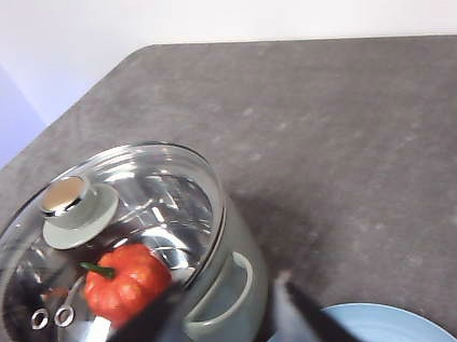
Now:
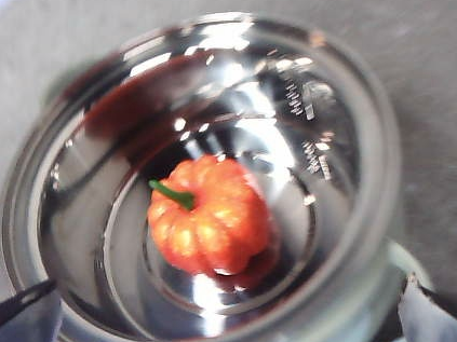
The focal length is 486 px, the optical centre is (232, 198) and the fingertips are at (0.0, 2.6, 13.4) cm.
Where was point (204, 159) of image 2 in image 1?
[120, 248]
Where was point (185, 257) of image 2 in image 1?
[111, 309]
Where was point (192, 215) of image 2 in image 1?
[113, 280]
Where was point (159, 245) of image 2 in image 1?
[93, 307]
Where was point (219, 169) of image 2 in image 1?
[130, 249]
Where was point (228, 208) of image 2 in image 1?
[137, 269]
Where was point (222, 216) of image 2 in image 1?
[133, 275]
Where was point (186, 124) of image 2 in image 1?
[109, 239]
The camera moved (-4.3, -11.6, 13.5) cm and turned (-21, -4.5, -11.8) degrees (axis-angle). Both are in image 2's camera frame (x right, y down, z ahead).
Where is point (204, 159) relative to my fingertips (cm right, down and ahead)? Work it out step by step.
In image 1: (120, 248)
Lens distortion: small
Corrected for the turn = (120, 248) rotated by (21, 4.5, 11.8) degrees = (167, 47)
Disparity in y = 47 - 159 = -112 px
Pixels from centre = 47 - 198 = -151 px
Depth = (focal length · move down - pixels from centre · move ahead) / disparity = (486 · (-11.6) - (-151) · 13.5) / (-112) = (-5637.6 - (-2038.5)) / (-112) = -3599.1 / (-112) = 32.1 cm
Right of the camera = (x - centre x) · depth / focal length = (204 - 232) · 32.1 / 486 = -1.8 cm
Down from the camera = (y - centre y) · depth / focal length = (159 - 198) · 32.1 / 486 = -2.6 cm
Offset = (right, down, depth) - fingertips = (-1.8, -2.6, 32.1) - (0.0, 2.6, 13.4) = (-1.8, -5.2, 18.7) cm
Between the fingers? no
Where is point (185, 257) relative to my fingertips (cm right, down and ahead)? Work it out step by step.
In image 1: (111, 309)
Lens distortion: small
Corrected for the turn = (111, 309) rotated by (21, 4.5, 11.8) degrees = (150, 107)
Disparity in y = 107 - 257 = -150 px
Pixels from centre = 107 - 198 = -91 px
Depth = (focal length · move down - pixels from centre · move ahead) / disparity = (486 · (-11.6) - (-91) · 13.5) / (-150) = (-5637.6 - (-1228.5)) / (-150) = -4409.1 / (-150) = 29.4 cm
Right of the camera = (x - centre x) · depth / focal length = (185 - 232) · 29.4 / 486 = -2.8 cm
Down from the camera = (y - centre y) · depth / focal length = (257 - 198) · 29.4 / 486 = 3.6 cm
Offset = (right, down, depth) - fingertips = (-2.8, 3.6, 29.4) - (0.0, 2.6, 13.4) = (-2.8, 1.0, 16.0) cm
Between the fingers? no
